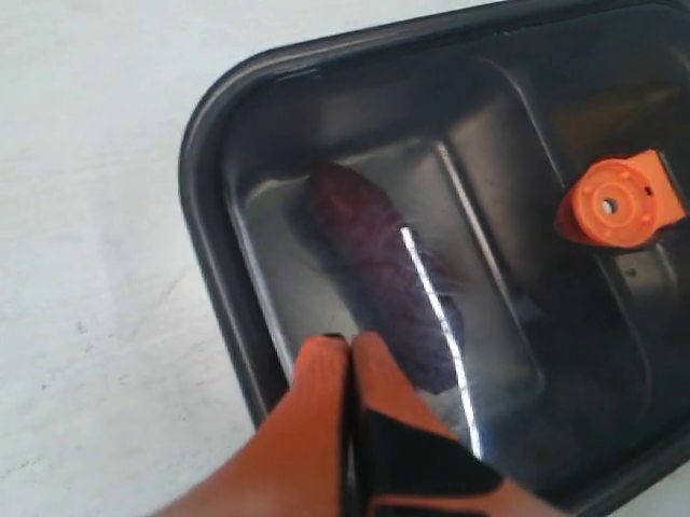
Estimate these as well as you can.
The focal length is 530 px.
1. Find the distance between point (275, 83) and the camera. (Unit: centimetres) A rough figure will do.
16 centimetres
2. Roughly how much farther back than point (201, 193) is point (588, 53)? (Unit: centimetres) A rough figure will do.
6 centimetres
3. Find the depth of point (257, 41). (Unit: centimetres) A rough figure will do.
24 centimetres
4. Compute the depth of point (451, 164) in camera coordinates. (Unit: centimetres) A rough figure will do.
23 centimetres
